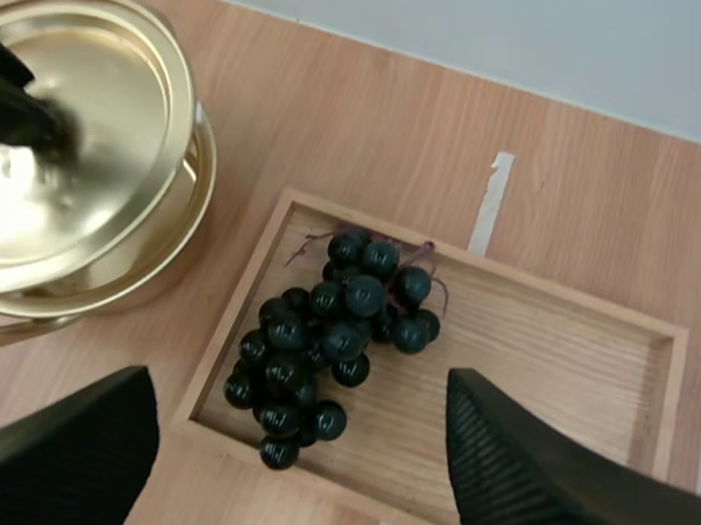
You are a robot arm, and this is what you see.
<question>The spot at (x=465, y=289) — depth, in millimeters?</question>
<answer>Roughly 331 mm.</answer>
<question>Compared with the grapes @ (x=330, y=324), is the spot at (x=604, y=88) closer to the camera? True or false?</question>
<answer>false</answer>
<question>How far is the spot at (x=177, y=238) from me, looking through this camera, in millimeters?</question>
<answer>Depth: 275 mm.</answer>
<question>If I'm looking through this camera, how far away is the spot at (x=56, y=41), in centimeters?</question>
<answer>Depth: 28.3 cm.</answer>
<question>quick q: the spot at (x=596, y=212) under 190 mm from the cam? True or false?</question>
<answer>false</answer>
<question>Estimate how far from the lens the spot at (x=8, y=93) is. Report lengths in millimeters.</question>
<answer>211 mm, roughly.</answer>
